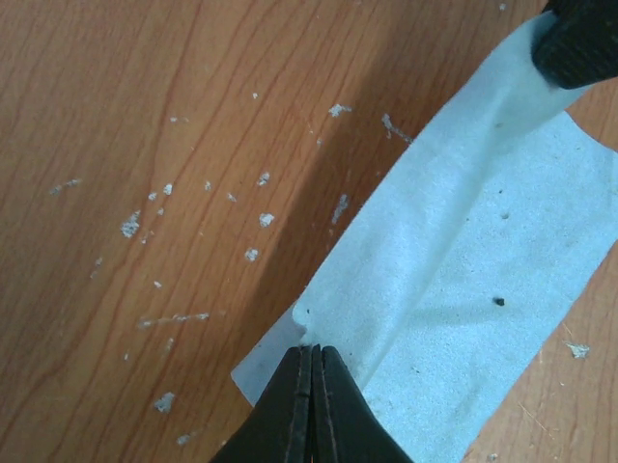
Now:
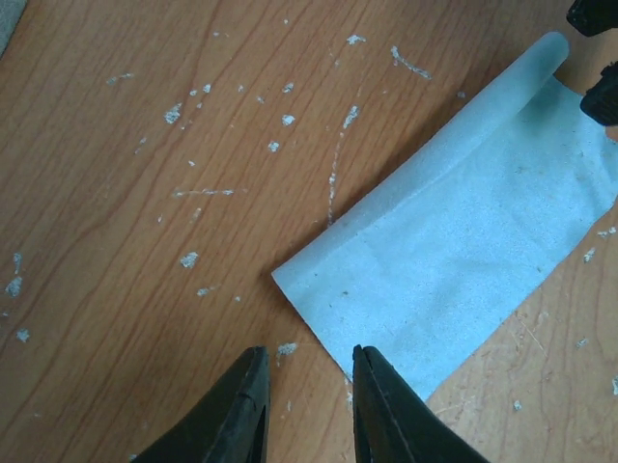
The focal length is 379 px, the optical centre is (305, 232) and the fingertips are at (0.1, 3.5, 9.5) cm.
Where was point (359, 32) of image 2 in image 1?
[343, 100]
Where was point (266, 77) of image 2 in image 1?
[237, 168]
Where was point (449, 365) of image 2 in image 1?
out of view
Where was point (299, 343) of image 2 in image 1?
out of view
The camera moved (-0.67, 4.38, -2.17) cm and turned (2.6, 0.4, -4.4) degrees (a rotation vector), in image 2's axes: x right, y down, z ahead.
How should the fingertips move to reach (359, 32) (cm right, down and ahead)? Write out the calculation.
Match in image 1: (343, 100)
Lens distortion: small
Without the rotation = (343, 100) rotated by (-2.6, -0.4, 4.4) degrees = (349, 122)
Parallax in y = 122 − 32 = 90 px
Pixels from centre = 122 − 232 = -110 px
Depth = (focal length × move down − pixels from centre × move ahead) ÷ parallax = (379 × 4.38 − (-110) × (-2.17)) ÷ 90 = (1660.02 − 238.7) ÷ 90 = 1421.32 ÷ 90 = 15.8 cm
Right of the camera = (x − centre x) × depth ÷ focal length = (359 − 305) × 15.8 ÷ 379 = 2.3 cm
Down from the camera = (y − centre y) × depth ÷ focal length = (32 − 232) × 15.8 ÷ 379 = -8.3 cm
Offset = (right, down, depth) − fingertips = (2.3, -8.3, 15.8) − (0.1, 3.5, 9.5) = (2.2, -11.8, 6.3) cm
Would the fingertips close on that exact spot? no
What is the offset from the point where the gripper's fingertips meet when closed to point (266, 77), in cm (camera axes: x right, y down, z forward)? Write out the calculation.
Match in image 1: (237, 168)
Lens distortion: small
Without the rotation = (237, 168) rotated by (-2.6, -0.4, 4.4) degrees = (239, 180)
Parallax in y = 180 − 77 = 103 px
Pixels from centre = 180 − 232 = -52 px
Depth = (focal length × move down − pixels from centre × move ahead) ÷ parallax = (379 × 4.38 − (-52) × (-2.17)) ÷ 103 = (1660.02 − 112.84) ÷ 103 = 1547.18 ÷ 103 = 15.0 cm
Right of the camera = (x − centre x) × depth ÷ focal length = (266 − 305) × 15.0 ÷ 379 = -1.5 cm
Down from the camera = (y − centre y) × depth ÷ focal length = (77 − 232) × 15.0 ÷ 379 = -6.1 cm
Offset = (right, down, depth) − fingertips = (-1.5, -6.1, 15.0) − (0.1, 3.5, 9.5) = (-1.6, -9.6, 5.5) cm
Would the fingertips close on that exact spot? no
